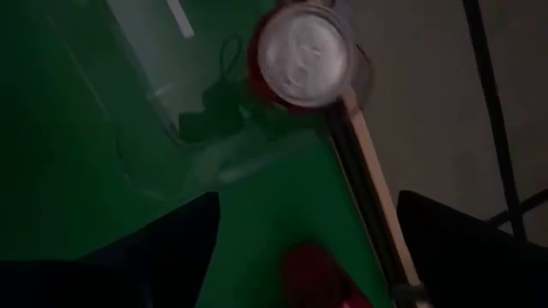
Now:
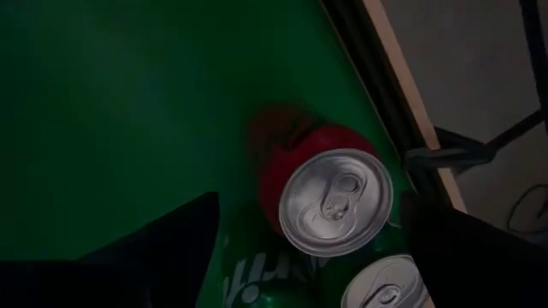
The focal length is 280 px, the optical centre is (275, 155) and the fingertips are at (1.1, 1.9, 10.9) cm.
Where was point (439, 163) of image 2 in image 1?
[417, 298]
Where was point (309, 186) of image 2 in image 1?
out of view
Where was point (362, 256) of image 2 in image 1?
out of view
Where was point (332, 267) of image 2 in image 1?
out of view
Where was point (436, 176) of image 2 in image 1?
[414, 307]
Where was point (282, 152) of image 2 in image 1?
out of view
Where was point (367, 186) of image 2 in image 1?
out of view
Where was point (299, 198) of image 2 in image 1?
out of view
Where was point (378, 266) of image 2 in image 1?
out of view
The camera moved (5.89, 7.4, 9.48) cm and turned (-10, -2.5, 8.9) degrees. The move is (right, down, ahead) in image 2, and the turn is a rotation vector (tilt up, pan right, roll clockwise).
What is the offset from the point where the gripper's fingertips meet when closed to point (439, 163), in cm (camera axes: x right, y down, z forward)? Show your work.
Same point in image 1: (417, 298)
Lens distortion: small
Corrected for the turn = (417, 298) rotated by (10, 2.5, -8.9) degrees = (439, 221)
Disparity in y = 221 − 163 = 58 px
Pixels from centre = 221 − 155 = 66 px
Depth = (focal length × move down − pixels from centre × move ahead) ÷ disparity = (280 × 7.4 − 66 × 9.48) ÷ 58 = (2072 − 625.68) ÷ 58 = 1446.32 ÷ 58 = 24.9 cm
Right of the camera ≈ 14.8 cm
Down from the camera ≈ 0.7 cm
From the fingertips = (right, down, depth) − fingertips = (14.8, 0.7, 24.9) − (1.1, 1.9, 10.9) = (13.7, -1.2, 14.0) cm
Between the fingers? no
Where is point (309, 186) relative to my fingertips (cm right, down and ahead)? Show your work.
Same point in image 1: out of view, so can't triangulate
Estimated depth ≈ 12.3 cm
Right of the camera = (x − centre x) × depth ÷ focal length = (309 − 275) × 12.3 ÷ 280 = 1.5 cm
Down from the camera = (y − centre y) × depth ÷ focal length = (186 − 155) × 12.3 ÷ 280 = 1.4 cm
From the fingertips = (right, down, depth) − fingertips = (1.5, 1.4, 12.3) − (1.1, 1.9, 10.9) = (0.4, -0.5, 1.4) cm
Between the fingers? maybe
